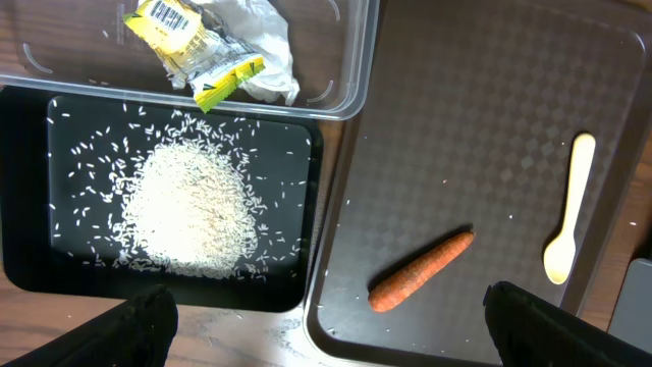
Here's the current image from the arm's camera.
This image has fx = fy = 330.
The black tray at (505,74) sits 32.5 centimeters from the gripper's fingertips.
The distance separating the spoon at (560,250) from the fingertips is 36.5 centimeters.
